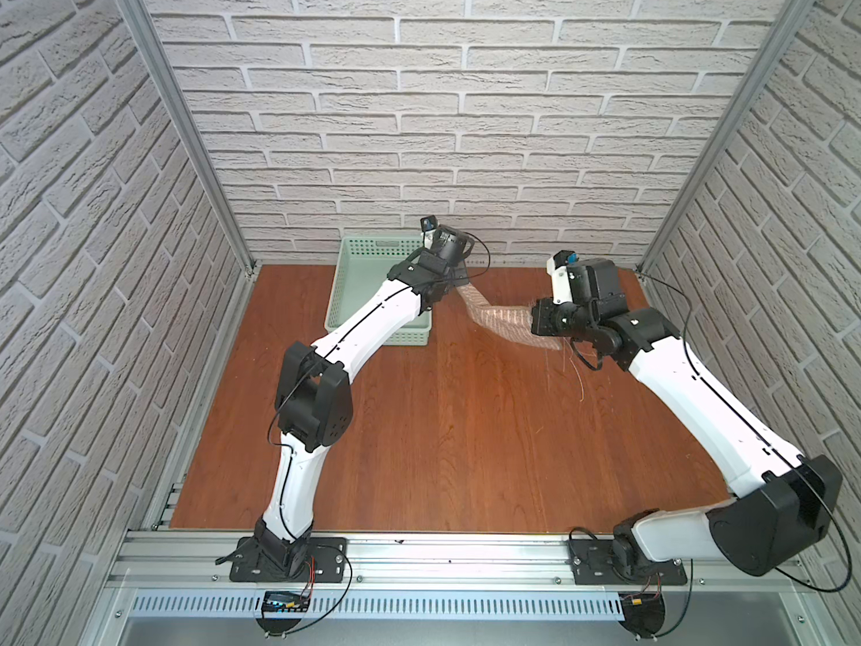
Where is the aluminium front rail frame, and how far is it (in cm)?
(478, 575), 75.2 cm
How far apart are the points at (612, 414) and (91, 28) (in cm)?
121.5
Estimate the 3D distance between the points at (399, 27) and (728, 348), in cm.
96.8
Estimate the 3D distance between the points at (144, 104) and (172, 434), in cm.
68.7
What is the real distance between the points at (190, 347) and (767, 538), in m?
1.063
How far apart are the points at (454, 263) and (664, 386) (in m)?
0.369
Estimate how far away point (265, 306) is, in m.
1.137
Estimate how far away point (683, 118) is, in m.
0.930
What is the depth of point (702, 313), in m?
1.026
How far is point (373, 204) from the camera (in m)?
1.113
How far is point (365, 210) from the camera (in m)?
1.131
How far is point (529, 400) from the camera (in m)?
0.963
